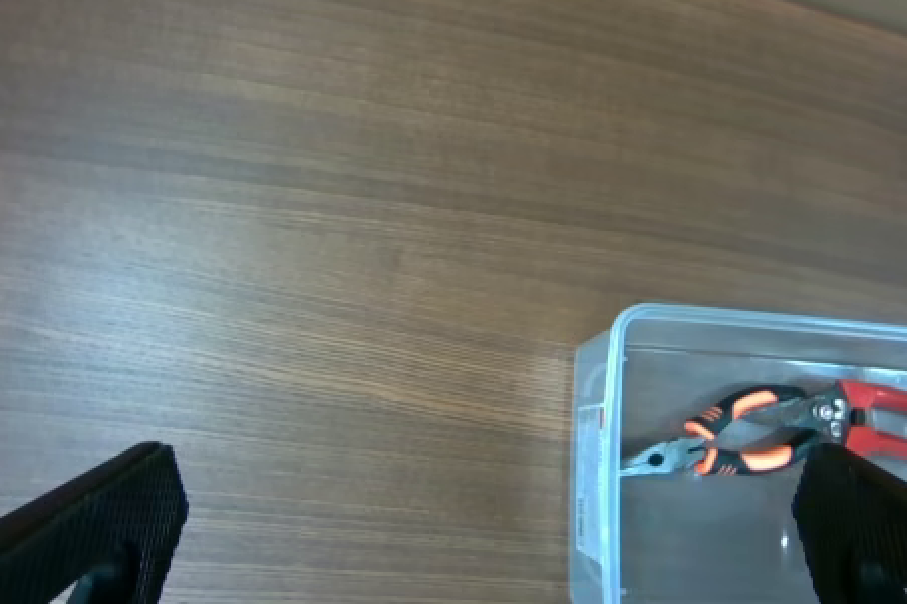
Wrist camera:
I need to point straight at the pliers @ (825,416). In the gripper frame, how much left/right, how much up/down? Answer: Right 8.7 inches, down 8.8 inches
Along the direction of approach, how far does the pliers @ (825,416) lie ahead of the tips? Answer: Roughly 10.6 inches
